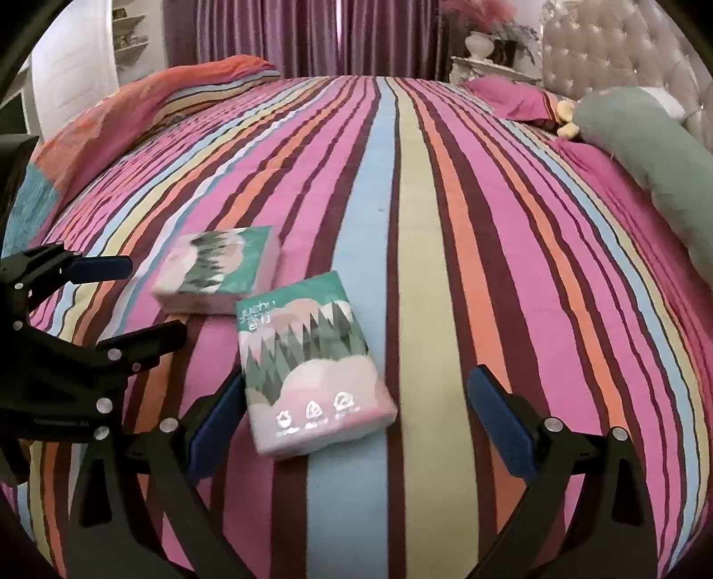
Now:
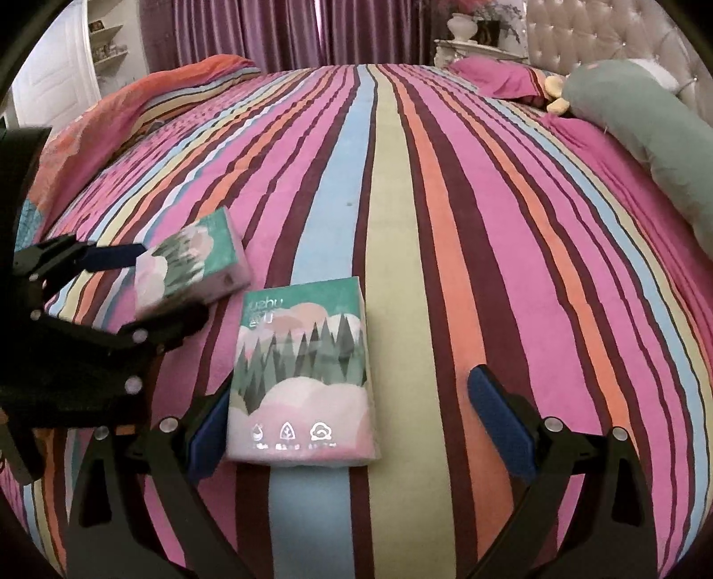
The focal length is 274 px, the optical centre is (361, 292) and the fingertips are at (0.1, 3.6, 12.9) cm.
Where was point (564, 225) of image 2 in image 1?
[569, 242]
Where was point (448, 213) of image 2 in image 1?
[468, 224]
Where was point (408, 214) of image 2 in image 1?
[433, 222]
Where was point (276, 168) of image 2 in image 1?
[308, 170]
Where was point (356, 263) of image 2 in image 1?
[390, 261]
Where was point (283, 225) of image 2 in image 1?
[321, 223]
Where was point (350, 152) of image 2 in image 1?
[378, 162]
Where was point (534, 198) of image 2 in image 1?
[542, 217]
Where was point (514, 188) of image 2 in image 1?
[525, 207]
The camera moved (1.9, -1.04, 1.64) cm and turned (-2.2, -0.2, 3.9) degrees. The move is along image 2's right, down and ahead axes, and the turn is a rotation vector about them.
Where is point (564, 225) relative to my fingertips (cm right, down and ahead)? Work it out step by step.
Match in image 1: (569, 242)
Lens distortion: too large to triangulate
Estimated depth ~ 17.2 cm
Right of the camera ~ 16.5 cm
Down from the camera ~ -5.4 cm
From the fingertips = (right, down, depth) - fingertips = (16.5, -5.4, 17.2) - (0.1, 3.6, 12.9) = (16.4, -9.0, 4.3) cm
Would the fingertips close on that exact spot? no
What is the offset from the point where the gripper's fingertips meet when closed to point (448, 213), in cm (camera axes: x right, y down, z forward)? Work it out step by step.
Match in image 1: (468, 224)
Lens distortion: too large to triangulate
Estimated depth ~ 17.5 cm
Right of the camera ~ 5.9 cm
Down from the camera ~ -5.4 cm
From the fingertips = (right, down, depth) - fingertips = (5.9, -5.4, 17.5) - (0.1, 3.6, 12.9) = (5.8, -9.0, 4.6) cm
Would the fingertips close on that exact spot? no
